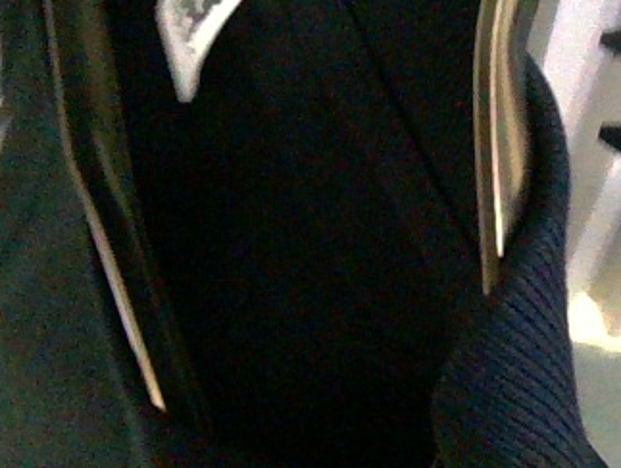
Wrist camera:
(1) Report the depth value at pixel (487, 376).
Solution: About 6.5 cm from the camera.
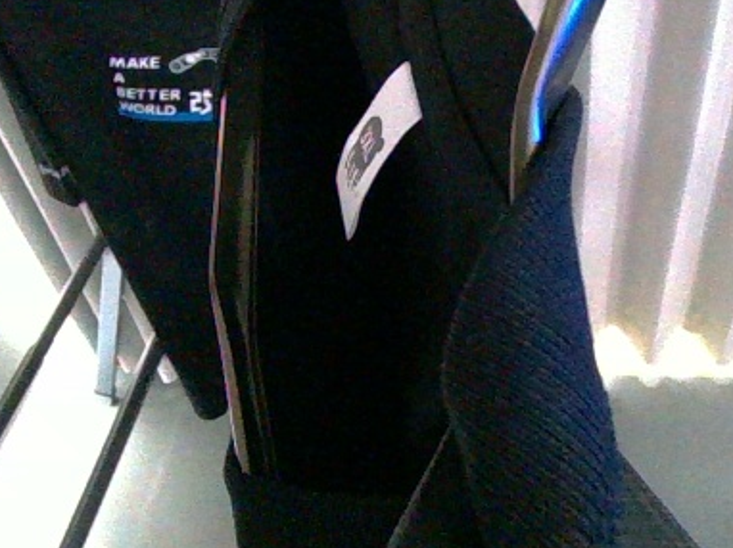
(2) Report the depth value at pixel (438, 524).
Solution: About 6.6 cm from the camera.
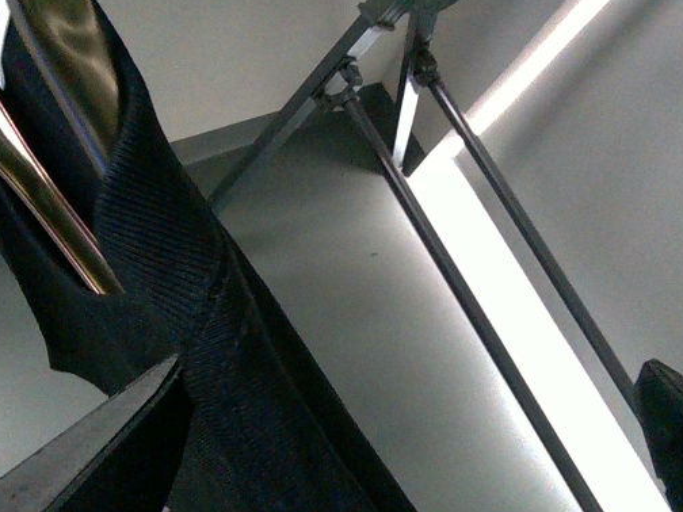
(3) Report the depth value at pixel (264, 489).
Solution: About 8.8 cm from the camera.
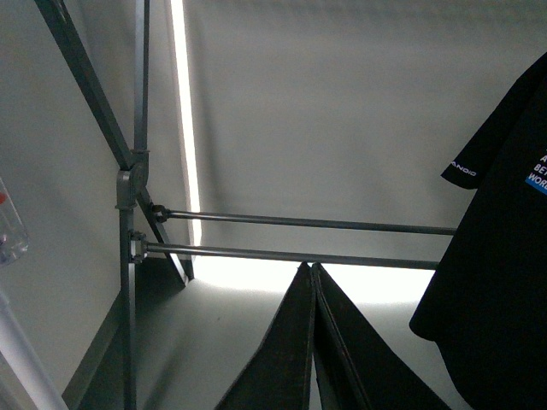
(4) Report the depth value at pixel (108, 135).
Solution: About 75.9 cm from the camera.
